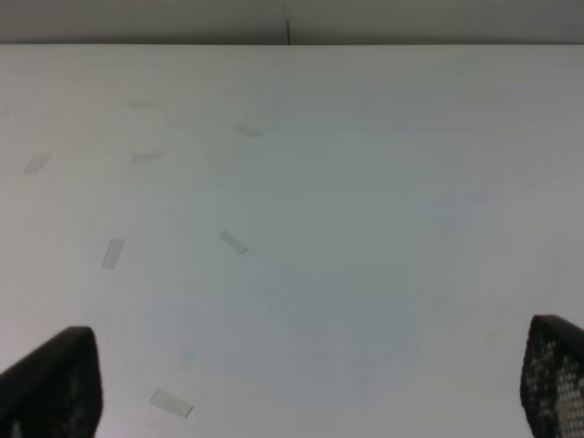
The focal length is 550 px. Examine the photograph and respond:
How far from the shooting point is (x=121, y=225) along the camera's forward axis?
1.689 feet

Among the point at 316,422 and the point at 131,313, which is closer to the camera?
the point at 316,422

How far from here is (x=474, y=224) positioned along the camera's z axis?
0.50 meters

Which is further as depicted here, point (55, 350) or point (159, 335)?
point (159, 335)

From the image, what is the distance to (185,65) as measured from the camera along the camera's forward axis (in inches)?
26.82

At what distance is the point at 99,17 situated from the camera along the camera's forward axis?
702 millimetres

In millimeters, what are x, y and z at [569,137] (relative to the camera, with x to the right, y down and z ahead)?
(280, -83, 569)

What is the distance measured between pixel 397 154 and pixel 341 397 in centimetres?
26.2

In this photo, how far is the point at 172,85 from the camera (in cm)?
65.5

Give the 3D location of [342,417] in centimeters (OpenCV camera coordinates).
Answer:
(3.4, 13.8, 39.1)

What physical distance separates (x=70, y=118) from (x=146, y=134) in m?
0.09

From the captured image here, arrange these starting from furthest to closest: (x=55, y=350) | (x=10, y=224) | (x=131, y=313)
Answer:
(x=10, y=224) → (x=131, y=313) → (x=55, y=350)

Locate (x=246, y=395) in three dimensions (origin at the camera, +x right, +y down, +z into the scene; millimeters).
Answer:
(-34, 127, 404)

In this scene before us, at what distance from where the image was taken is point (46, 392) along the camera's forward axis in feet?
0.31

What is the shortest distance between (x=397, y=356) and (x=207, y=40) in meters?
0.49

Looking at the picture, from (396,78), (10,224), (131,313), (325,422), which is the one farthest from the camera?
(396,78)

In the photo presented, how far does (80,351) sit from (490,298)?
1.302 ft

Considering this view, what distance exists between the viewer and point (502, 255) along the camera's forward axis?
1.561 feet

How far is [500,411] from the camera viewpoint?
0.39 m

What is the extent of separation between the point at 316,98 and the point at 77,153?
0.26 metres

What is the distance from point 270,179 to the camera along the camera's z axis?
0.55 metres

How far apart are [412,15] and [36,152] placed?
45.5cm

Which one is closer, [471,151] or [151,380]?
[151,380]
